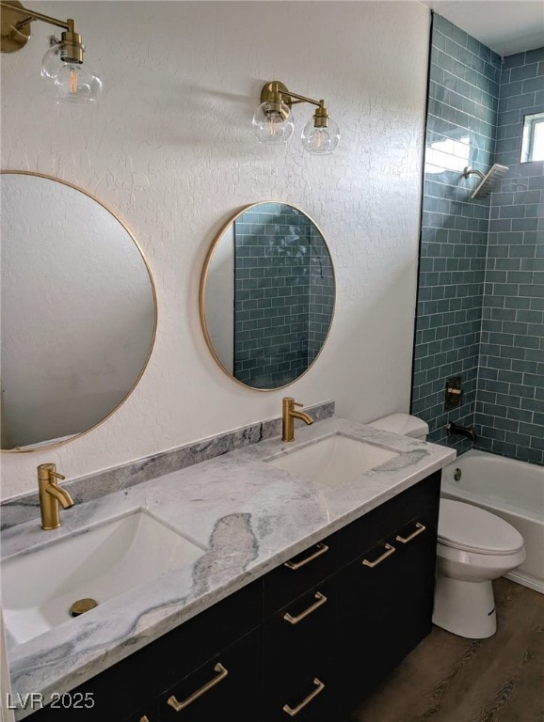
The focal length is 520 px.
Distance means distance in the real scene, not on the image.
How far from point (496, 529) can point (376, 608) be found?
89 centimetres

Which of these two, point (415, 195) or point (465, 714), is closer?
point (465, 714)

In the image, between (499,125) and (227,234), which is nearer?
(227,234)

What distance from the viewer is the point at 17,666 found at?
0.91 m

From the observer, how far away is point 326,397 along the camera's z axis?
2342 millimetres

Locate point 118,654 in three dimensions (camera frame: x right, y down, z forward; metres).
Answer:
(-0.29, 0.55, 0.97)

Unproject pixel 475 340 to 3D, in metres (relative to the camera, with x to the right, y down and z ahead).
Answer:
(1.35, -0.13, 3.44)

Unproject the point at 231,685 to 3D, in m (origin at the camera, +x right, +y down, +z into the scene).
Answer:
(-0.10, 0.78, 1.24)

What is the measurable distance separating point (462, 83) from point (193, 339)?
2.25 metres

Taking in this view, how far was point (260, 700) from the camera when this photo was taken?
1.34m

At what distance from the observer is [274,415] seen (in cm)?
210

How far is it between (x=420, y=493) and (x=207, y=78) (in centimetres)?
159

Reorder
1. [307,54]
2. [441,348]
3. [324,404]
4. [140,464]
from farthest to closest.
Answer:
1. [441,348]
2. [324,404]
3. [307,54]
4. [140,464]

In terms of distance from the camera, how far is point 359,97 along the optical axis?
2225mm

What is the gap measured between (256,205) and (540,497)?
8.36 feet

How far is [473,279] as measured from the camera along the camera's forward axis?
10.9 ft

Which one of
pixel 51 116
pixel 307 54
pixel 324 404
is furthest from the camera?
pixel 324 404

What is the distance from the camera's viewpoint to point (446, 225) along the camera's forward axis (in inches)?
116

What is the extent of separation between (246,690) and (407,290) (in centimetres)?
204

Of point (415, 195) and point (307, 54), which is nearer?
point (307, 54)

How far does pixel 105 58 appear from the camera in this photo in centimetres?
141

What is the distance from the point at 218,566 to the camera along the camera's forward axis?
3.96 feet

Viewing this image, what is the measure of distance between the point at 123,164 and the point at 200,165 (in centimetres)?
28
